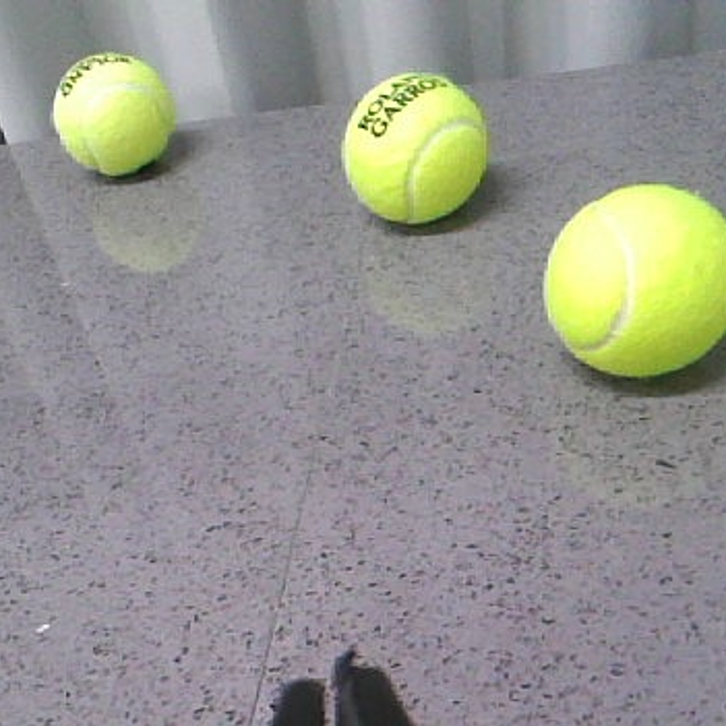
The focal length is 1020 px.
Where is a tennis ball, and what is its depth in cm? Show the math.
Pixel: (648, 267)
Edge pixels: (645, 185), (645, 375)
Apparent size = 375 - 185 = 190 px
Real size ≈ 6.4 cm
Distance from the camera = focal length · real size / apparent size = 1020 · 6.4 / 190 = 34.4 cm
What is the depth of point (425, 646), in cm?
29.8
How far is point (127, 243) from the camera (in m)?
0.537
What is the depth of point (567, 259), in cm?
35.4
